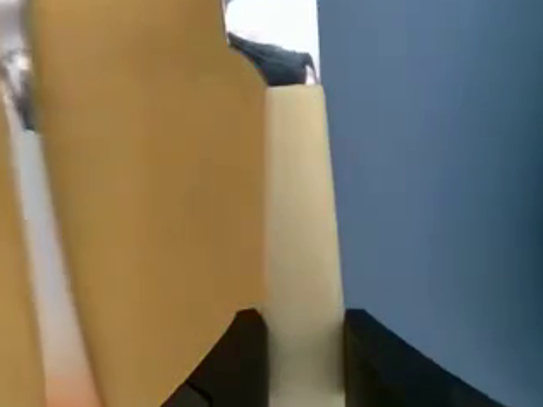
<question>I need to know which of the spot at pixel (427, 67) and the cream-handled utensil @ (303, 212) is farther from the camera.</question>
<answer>the spot at pixel (427, 67)</answer>
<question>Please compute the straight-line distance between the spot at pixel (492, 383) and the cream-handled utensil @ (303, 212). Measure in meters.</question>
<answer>0.098 meters</answer>
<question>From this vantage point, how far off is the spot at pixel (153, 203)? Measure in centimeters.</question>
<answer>10.6 centimeters</answer>
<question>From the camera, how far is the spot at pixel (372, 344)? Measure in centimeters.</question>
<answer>8.8 centimeters</answer>
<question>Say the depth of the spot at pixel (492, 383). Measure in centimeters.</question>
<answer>15.9 centimeters</answer>
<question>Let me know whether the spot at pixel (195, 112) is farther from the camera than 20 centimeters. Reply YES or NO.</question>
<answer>NO</answer>
